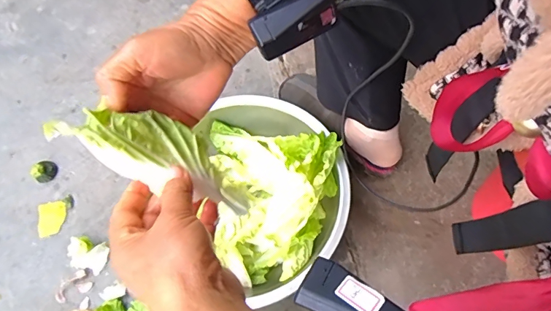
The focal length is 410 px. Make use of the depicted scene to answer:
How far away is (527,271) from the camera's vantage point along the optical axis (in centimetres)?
30.6

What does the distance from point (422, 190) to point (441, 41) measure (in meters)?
0.358

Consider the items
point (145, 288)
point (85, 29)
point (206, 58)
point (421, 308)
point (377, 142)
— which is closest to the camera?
point (145, 288)

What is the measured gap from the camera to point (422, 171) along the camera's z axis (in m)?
0.715

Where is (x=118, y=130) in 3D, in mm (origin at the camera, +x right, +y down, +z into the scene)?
(-114, -19, 314)

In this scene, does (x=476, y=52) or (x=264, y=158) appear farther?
(x=264, y=158)

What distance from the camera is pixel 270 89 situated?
83.3 centimetres

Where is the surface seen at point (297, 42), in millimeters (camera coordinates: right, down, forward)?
(18, -89, 321)

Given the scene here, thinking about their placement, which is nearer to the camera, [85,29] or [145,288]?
[145,288]

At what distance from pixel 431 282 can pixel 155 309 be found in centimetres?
52.9

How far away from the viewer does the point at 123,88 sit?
316mm

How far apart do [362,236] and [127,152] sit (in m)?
0.480

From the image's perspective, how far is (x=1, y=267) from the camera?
0.735 metres

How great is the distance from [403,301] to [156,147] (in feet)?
1.587

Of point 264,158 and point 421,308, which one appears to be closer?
point 421,308

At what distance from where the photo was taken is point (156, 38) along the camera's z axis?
1.032 feet

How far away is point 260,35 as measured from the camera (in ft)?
1.028

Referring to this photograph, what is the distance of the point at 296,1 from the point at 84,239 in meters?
0.590

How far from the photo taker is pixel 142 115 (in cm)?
32.4

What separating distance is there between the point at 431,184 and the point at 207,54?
51.4 centimetres

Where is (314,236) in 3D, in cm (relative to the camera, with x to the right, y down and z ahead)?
(6.5, 13.0, 64.8)

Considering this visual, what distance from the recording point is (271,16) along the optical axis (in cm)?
31.8

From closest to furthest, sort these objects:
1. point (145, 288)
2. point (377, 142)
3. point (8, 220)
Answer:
point (145, 288) < point (377, 142) < point (8, 220)
